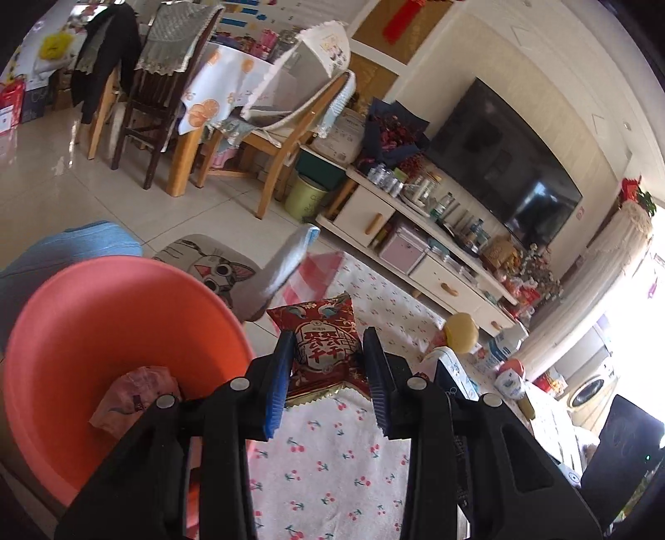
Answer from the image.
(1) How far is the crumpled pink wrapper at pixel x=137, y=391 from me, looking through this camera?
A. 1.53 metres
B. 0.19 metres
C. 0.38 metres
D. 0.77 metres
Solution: B
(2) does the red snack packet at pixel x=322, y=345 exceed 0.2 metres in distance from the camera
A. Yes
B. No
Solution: B
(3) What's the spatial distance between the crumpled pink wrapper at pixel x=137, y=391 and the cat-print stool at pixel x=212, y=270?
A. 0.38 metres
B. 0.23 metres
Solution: A
